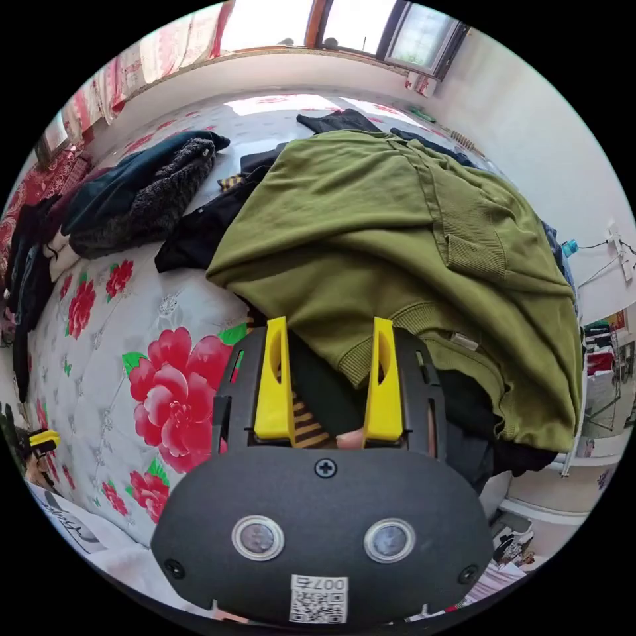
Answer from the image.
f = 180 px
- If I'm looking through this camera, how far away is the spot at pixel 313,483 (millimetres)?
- 40 mm
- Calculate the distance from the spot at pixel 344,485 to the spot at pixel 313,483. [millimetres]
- 9 mm
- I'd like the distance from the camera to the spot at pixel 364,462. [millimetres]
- 44 mm
